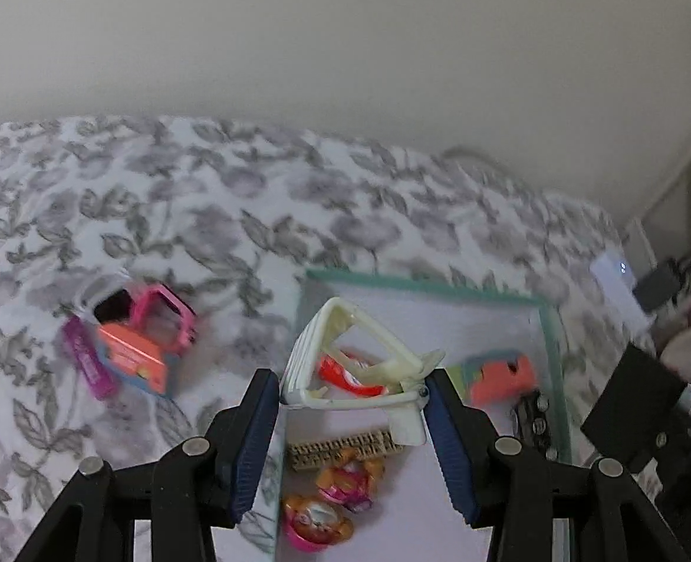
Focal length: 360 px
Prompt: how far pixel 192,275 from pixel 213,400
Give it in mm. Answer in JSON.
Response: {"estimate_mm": 117}

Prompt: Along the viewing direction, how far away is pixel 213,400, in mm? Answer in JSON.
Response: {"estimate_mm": 254}

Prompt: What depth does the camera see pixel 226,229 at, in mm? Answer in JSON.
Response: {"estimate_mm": 340}

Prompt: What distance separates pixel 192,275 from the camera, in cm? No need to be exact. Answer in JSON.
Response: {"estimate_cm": 31}

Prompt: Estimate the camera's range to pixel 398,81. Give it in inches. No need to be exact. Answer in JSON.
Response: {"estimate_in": 16}

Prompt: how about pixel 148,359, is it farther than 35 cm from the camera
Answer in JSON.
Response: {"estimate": false}

